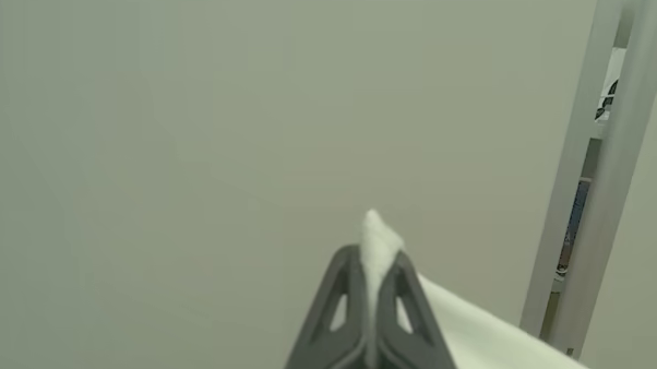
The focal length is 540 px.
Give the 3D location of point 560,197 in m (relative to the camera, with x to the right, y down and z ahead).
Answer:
(0.226, 0.012, 0.509)

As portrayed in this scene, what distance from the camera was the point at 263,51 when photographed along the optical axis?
526 mm

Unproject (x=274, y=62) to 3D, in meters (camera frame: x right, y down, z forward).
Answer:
(-0.051, -0.117, 0.528)

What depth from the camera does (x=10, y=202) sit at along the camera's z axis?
51.9cm

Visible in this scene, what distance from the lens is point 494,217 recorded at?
532mm

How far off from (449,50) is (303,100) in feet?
0.498

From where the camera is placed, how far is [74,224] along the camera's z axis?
0.527 metres

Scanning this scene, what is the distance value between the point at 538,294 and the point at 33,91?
1.718ft

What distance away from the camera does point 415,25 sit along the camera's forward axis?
53.2 centimetres

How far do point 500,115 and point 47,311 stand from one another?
1.617 feet

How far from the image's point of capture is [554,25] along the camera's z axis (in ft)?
1.688

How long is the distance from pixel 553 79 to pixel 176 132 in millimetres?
370

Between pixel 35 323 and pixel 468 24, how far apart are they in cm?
52.0

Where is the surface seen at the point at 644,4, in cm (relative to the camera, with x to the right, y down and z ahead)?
(27.9, -15.9, 46.9)

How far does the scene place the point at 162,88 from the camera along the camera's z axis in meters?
0.522

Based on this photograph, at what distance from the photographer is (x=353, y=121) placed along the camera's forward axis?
540 mm

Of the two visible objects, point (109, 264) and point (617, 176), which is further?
point (109, 264)

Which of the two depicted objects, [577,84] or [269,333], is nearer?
[577,84]

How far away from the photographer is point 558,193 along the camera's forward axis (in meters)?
0.510

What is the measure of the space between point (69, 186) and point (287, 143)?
0.704 ft
